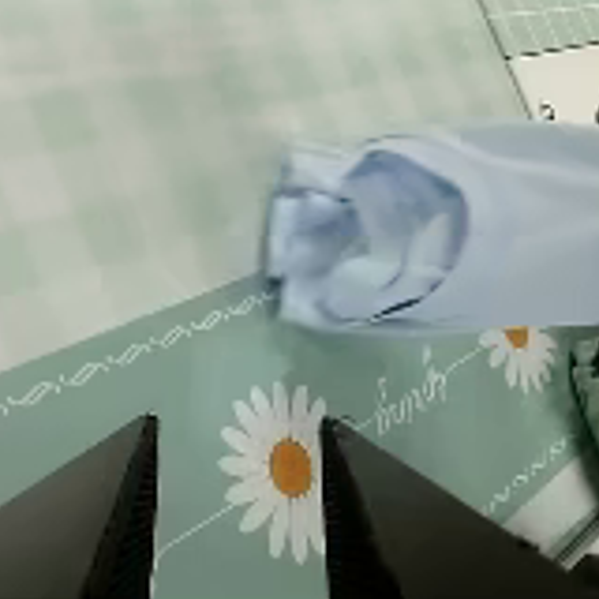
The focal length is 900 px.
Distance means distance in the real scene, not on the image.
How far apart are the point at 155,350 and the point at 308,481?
143mm

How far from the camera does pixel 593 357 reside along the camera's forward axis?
2.824ft

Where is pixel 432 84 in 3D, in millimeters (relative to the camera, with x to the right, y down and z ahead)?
(125, -203, 857)

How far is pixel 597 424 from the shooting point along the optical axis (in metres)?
0.833

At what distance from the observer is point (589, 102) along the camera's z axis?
107.1 cm

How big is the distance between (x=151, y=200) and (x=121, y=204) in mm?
24

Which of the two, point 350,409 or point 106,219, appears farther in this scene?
point 350,409

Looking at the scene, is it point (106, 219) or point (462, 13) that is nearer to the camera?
point (106, 219)

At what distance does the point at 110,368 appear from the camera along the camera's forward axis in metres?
0.533

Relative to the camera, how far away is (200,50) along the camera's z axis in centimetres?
65.9

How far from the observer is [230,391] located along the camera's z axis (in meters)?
0.588

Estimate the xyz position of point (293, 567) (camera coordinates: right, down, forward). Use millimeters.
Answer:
(-4, 174, 581)

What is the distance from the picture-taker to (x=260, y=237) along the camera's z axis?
0.646 meters

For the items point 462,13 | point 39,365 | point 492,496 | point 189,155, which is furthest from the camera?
point 462,13

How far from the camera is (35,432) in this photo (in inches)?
19.27

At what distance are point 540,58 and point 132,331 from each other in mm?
665

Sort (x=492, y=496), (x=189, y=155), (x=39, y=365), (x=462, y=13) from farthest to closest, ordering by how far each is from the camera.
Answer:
(x=462, y=13)
(x=492, y=496)
(x=189, y=155)
(x=39, y=365)

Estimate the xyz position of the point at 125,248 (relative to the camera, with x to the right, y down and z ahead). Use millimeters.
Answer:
(-110, -32, 564)

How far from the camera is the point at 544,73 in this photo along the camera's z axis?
101.7cm

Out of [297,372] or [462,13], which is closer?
[297,372]

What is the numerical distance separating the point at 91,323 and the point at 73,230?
59mm

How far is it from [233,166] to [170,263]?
104 mm

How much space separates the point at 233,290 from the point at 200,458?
0.122 metres
